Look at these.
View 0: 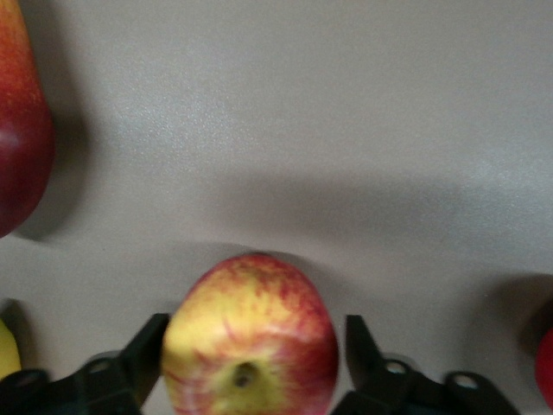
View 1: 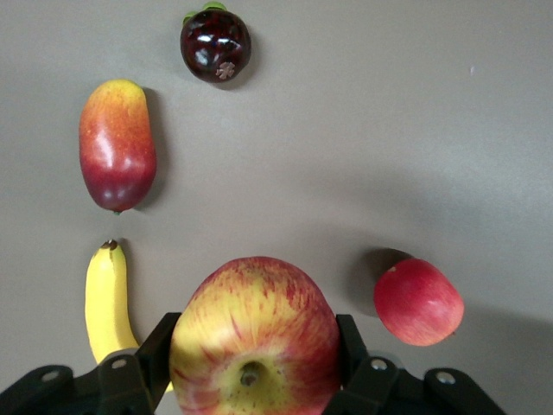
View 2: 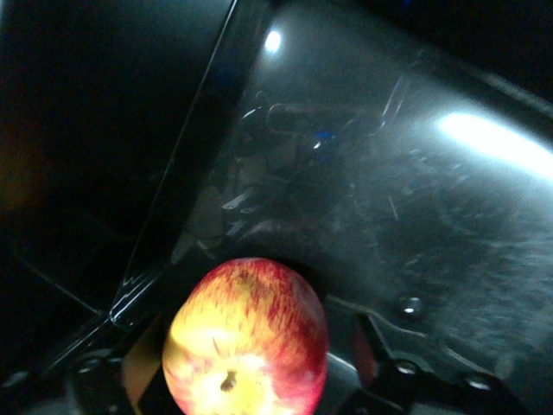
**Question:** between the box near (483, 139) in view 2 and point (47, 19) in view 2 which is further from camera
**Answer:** The box near (483, 139) in view 2, it's more distant.

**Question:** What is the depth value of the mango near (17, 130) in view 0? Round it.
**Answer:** Maybe 0.13 meters.

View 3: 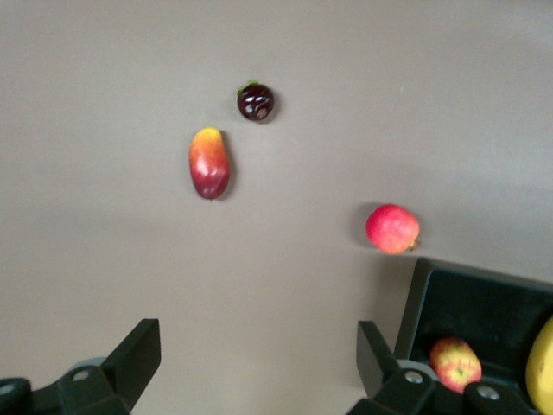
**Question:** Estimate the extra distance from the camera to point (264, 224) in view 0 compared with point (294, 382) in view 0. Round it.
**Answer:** Point (264, 224) in view 0 is 0.05 meters farther back.

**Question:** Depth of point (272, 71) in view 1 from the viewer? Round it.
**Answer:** I'd estimate 0.32 meters.

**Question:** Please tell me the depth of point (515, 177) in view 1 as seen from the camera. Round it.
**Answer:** Roughly 0.33 meters.

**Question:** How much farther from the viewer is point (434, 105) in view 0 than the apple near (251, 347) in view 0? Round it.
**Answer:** Around 0.05 meters, I think.

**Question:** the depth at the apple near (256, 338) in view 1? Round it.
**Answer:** The apple near (256, 338) in view 1 sits about 0.11 meters away.

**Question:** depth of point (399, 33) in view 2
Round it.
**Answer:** I'd say 0.15 meters.

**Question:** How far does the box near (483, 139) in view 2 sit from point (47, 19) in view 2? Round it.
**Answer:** I'd say 0.17 meters.

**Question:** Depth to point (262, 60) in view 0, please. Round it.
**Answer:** About 0.16 meters from the camera.

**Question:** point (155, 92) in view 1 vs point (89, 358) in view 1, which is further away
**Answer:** Looks like point (89, 358) in view 1.

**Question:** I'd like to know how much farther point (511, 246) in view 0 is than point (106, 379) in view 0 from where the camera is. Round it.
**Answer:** Around 0.07 meters, I think.

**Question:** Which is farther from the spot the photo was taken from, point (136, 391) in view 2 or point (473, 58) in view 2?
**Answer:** Point (473, 58) in view 2, by depth.

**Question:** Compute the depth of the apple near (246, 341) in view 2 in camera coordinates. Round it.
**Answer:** I'd estimate 0.12 meters.

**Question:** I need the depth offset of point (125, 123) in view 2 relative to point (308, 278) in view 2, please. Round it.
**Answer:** Roughly -0.05 meters.

